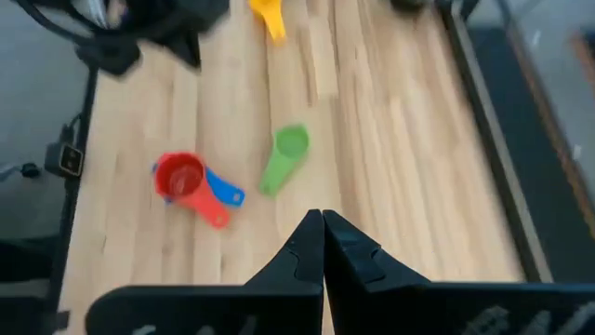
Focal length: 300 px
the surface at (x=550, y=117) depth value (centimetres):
155.5
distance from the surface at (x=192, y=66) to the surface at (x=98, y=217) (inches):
12.5
